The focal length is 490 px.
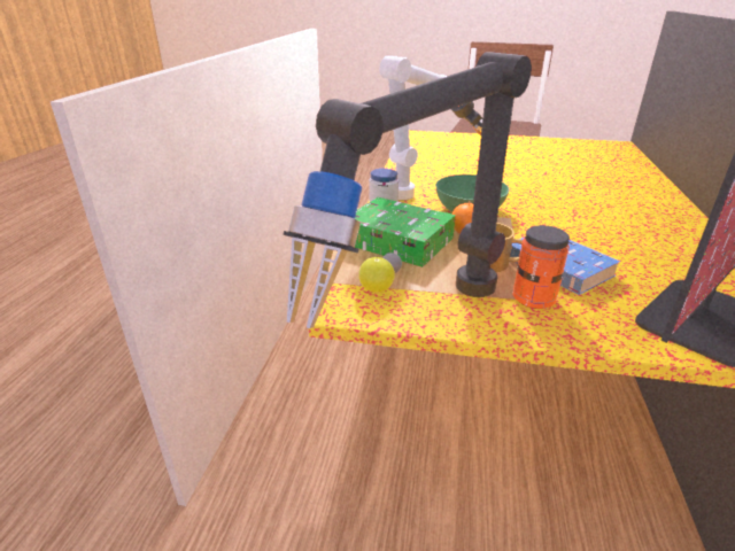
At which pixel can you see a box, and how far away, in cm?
(403, 230), 104.5 cm

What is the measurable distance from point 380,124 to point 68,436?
1336 millimetres

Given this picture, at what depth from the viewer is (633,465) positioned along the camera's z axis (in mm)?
1318

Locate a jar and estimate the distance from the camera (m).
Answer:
(384, 184), 1.217 m

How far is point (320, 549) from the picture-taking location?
1.121 m

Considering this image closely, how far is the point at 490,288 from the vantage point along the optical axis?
36.39 inches

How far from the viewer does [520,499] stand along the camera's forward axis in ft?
4.032

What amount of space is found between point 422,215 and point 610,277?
413 millimetres

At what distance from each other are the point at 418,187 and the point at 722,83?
81.2 centimetres

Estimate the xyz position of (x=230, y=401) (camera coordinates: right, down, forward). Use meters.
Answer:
(-0.398, 0.364, 1.417)

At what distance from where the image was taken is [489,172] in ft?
2.680

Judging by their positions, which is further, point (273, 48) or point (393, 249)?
point (273, 48)

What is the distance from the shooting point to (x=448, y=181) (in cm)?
132.0

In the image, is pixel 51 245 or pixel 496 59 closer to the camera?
pixel 496 59

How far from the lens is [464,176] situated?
1.329 m

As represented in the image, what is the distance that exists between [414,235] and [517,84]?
374 millimetres

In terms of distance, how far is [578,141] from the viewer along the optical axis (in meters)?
1.857

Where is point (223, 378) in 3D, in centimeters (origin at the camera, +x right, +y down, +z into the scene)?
(-40.0, 28.5, 135.5)
